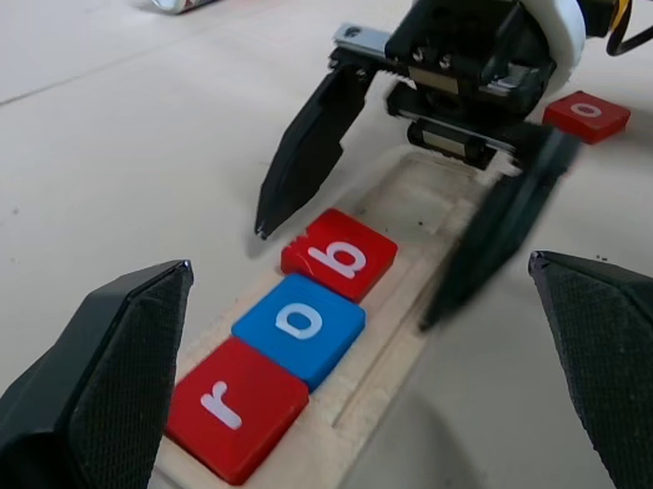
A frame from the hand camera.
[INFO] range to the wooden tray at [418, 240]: 189 millimetres
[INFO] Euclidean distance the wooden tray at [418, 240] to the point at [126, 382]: 137 millimetres
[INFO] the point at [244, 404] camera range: 130 millimetres
